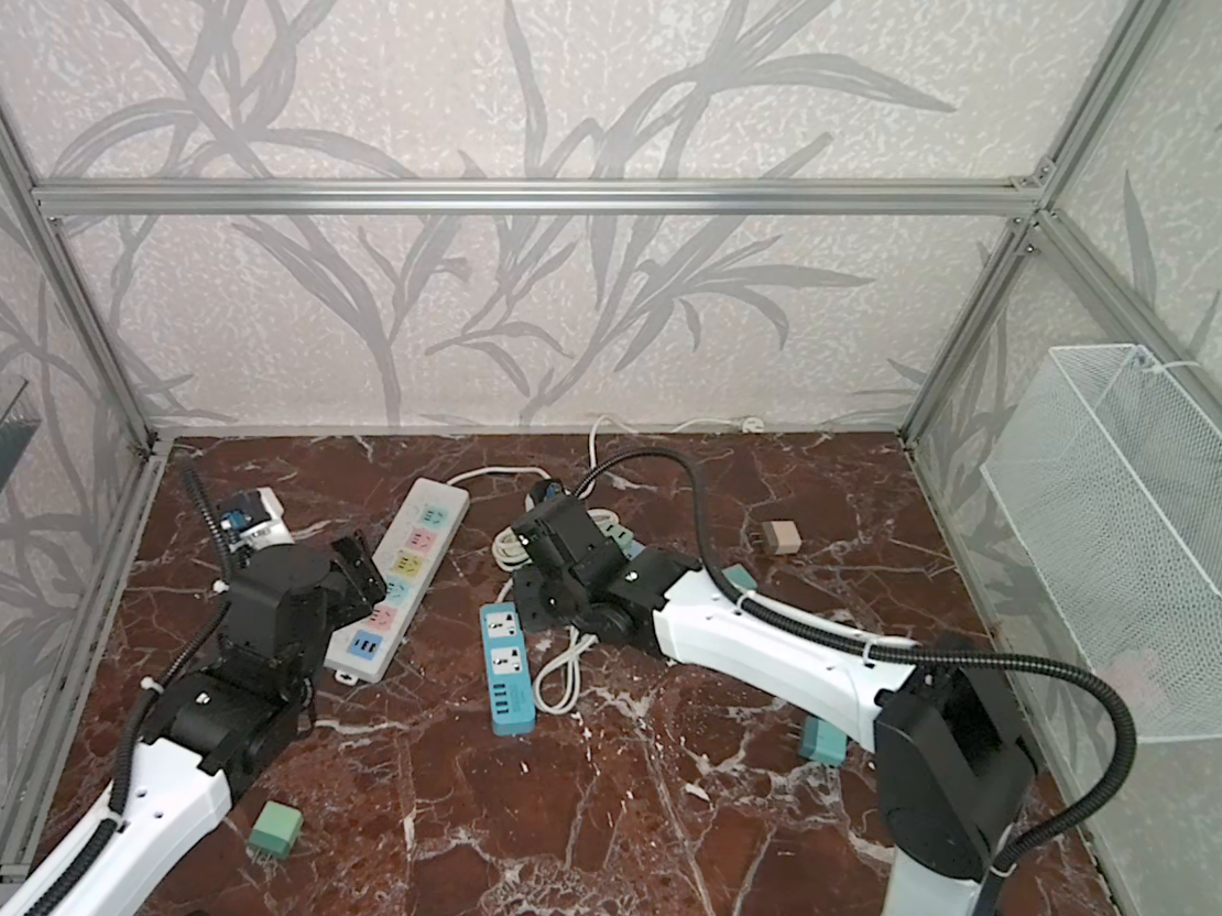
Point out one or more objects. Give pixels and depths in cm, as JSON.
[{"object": "green adapter", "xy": [276, 830], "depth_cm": 84.7}, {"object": "pink adapter", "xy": [783, 538], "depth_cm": 109.7}]
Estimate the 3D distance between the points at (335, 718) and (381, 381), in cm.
52.0
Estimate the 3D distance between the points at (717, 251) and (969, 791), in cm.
76.8
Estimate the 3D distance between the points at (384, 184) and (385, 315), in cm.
20.5
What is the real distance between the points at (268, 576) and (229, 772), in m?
0.132
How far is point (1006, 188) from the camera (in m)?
0.970
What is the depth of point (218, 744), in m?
0.529
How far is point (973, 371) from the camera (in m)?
1.158
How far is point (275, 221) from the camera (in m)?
1.020
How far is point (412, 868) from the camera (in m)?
0.848
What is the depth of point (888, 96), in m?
0.905
